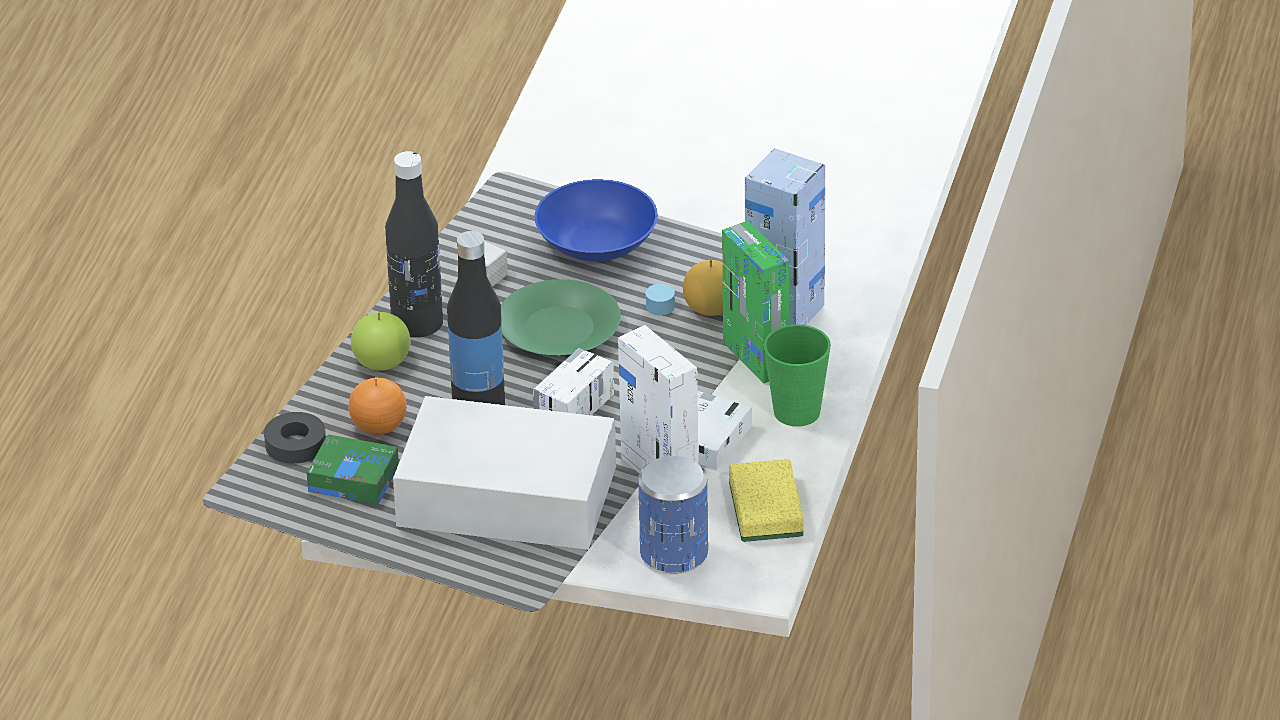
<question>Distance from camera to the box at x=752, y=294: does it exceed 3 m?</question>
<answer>yes</answer>
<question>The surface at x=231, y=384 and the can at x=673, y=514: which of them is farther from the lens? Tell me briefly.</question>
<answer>The surface at x=231, y=384 is the farther one.</answer>
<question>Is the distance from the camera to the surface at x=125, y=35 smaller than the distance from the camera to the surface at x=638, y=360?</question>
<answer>no</answer>
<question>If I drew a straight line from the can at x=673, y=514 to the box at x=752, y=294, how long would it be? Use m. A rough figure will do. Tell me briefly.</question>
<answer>My estimate is 0.4 m.</answer>
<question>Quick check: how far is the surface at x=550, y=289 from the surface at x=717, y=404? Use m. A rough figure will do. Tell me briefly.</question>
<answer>Around 0.3 m, point to point.</answer>
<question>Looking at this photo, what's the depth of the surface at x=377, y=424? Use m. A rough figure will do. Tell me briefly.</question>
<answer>Somewhere near 5.4 m.</answer>
